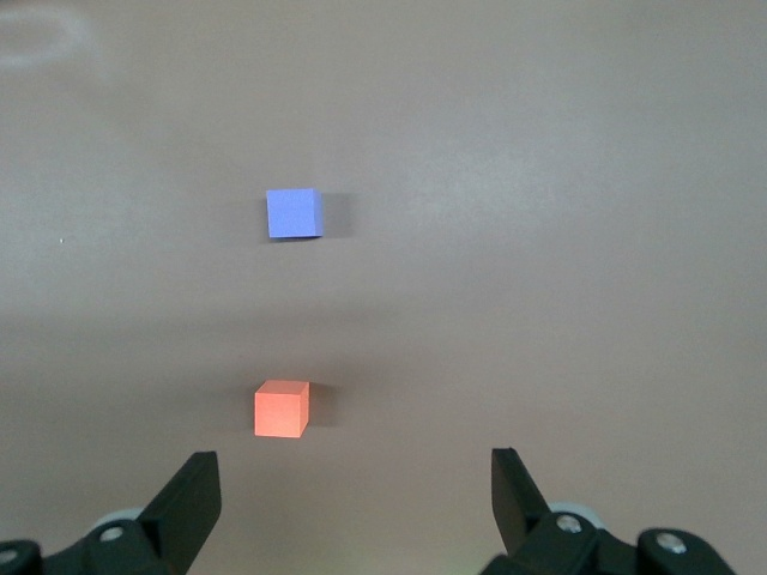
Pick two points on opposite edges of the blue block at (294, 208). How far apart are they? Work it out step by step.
Physical size ≈ 6.0 cm
Opposite edges: (294, 190), (296, 238)
Size in pixels = √((296 - 294)² + (238 - 190)²) = 48 px
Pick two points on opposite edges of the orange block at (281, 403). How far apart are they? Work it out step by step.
Physical size ≈ 7.8 cm
Opposite edges: (281, 380), (281, 436)
Size in pixels = 436 - 380 = 56 px
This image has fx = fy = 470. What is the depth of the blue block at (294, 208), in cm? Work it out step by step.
Depth = focal length × physical size / size in pixels = 470 × 6.0 / 48 = 58.8 cm
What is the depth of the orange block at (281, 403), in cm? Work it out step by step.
Depth = focal length × physical size / size in pixels = 470 × 7.8 / 56 = 65.5 cm
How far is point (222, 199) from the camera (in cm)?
64.5
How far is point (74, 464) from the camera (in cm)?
70.2
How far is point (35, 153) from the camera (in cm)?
64.5
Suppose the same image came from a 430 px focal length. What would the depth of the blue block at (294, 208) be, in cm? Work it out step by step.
Depth = focal length × physical size / size in pixels = 430 × 6.0 / 48 = 53.8 cm
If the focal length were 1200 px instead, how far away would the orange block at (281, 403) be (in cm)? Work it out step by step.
Depth = focal length × physical size / size in pixels = 1200 × 7.8 / 56 = 167.1 cm
